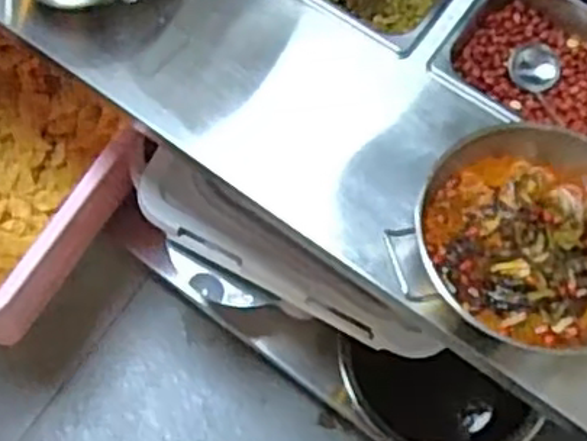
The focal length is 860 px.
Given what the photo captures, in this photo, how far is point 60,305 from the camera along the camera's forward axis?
4.738 ft

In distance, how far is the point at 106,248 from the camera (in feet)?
4.78

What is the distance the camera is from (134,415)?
1448 millimetres

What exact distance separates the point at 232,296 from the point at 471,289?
44.1 centimetres

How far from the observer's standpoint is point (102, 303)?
1.47 metres

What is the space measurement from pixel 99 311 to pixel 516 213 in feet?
2.97

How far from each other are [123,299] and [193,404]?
0.21 m

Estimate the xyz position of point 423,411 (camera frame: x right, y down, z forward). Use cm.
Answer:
(18.8, 28.7, 137.8)

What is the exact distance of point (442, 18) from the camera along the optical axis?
0.86 metres

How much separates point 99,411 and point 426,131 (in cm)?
85.1

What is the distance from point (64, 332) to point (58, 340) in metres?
0.02

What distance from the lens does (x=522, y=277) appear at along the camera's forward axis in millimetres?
729

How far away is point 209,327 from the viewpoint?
1492mm

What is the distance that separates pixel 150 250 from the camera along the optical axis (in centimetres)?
147.3

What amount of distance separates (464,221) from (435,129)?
13.6cm

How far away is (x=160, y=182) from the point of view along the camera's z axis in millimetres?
1039

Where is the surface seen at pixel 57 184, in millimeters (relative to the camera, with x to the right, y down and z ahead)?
(-360, -53, 1261)

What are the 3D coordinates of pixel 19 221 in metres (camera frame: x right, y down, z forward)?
(-0.410, 0.002, 1.234)
